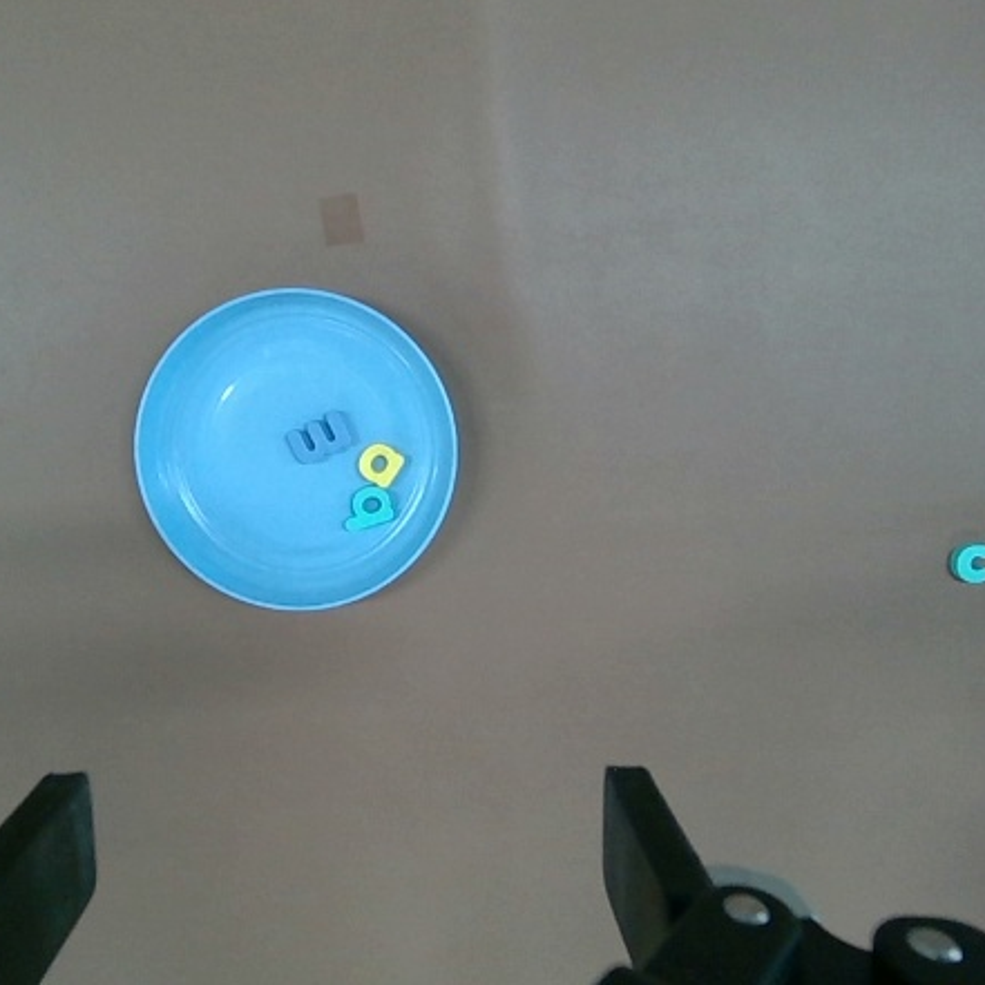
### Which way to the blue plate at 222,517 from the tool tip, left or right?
Left

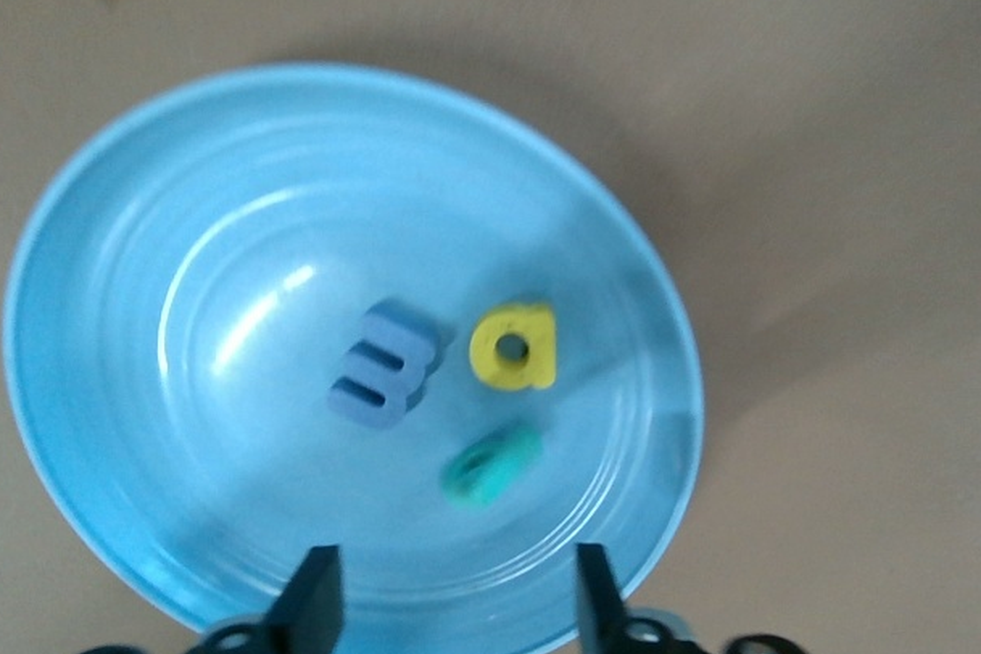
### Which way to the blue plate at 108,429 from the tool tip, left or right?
Left

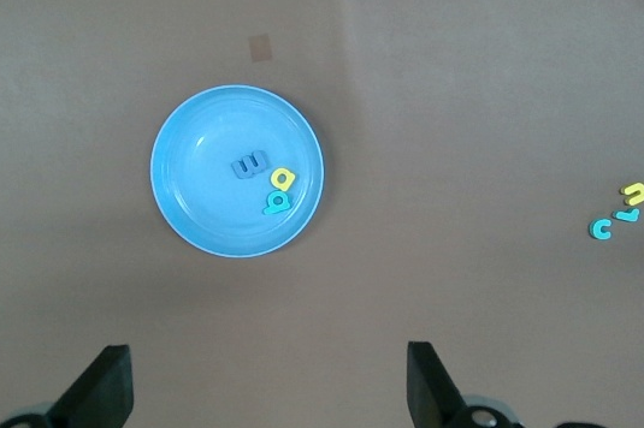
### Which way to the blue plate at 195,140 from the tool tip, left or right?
Left

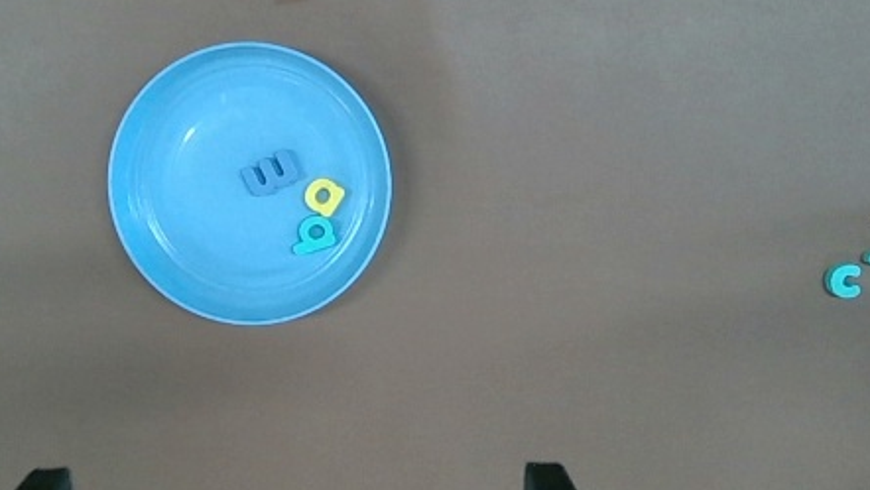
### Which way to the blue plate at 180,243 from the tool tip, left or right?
Left

